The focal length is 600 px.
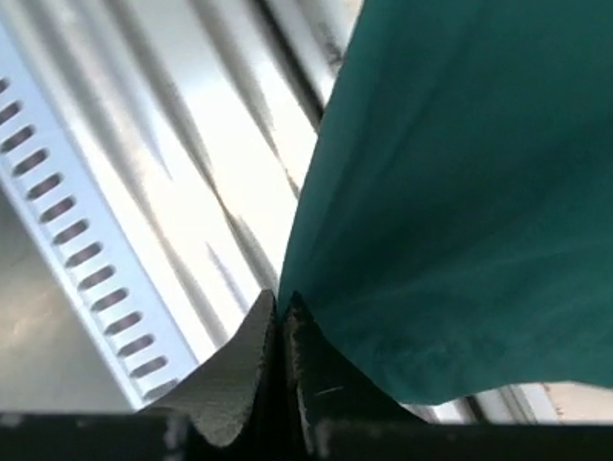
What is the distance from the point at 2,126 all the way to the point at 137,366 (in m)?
0.121

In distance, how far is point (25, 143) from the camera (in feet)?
0.834

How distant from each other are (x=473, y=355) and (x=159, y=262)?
137 millimetres

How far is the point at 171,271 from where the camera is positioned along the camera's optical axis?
25.2cm

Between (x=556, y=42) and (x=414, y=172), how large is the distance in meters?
0.070

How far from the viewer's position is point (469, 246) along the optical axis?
0.235 metres

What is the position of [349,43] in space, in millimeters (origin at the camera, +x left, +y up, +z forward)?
(-15, 67, 216)

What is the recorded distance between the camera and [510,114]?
230mm

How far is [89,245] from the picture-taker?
0.256 m

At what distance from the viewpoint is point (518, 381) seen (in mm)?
240

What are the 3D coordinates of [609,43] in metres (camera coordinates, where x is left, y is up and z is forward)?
(-0.112, 0.069, 0.226)

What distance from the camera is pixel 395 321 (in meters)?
0.235

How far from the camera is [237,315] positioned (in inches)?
9.82

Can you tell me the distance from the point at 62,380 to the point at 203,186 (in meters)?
0.118

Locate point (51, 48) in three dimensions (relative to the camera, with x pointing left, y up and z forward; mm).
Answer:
(107, 77, 245)

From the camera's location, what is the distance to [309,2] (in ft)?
0.744

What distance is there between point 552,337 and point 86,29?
0.228m
